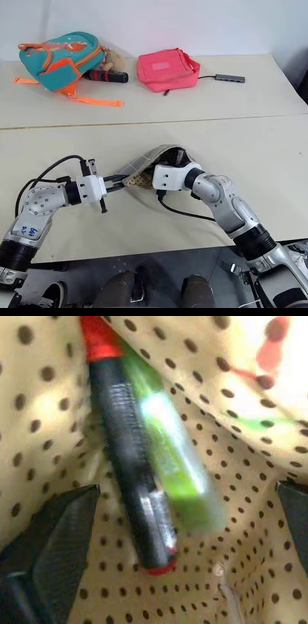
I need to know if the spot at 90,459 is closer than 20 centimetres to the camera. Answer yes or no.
yes
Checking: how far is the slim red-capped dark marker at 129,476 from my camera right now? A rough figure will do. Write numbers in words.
eleven centimetres
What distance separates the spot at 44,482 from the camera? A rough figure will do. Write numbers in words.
nine centimetres
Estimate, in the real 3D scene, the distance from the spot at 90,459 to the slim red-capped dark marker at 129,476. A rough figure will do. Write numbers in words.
two centimetres
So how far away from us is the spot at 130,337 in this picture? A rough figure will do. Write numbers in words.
eight centimetres
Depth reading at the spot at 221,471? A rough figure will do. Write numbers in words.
twelve centimetres
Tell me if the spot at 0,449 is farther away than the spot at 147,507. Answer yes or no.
no
